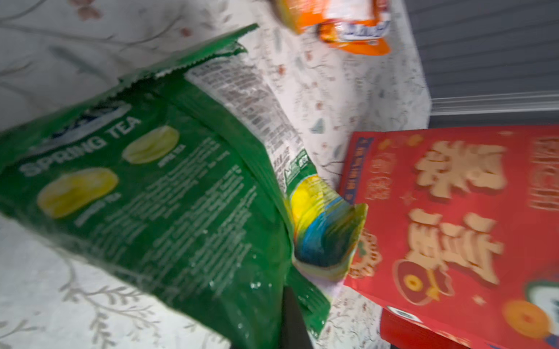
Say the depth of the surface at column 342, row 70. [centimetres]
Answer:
34.0
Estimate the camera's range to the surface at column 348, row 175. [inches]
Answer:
13.6
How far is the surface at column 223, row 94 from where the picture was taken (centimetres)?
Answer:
10.3
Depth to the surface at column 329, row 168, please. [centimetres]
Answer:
34.0
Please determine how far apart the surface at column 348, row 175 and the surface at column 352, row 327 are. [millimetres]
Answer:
279
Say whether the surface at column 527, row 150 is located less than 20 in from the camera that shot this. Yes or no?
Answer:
Yes.
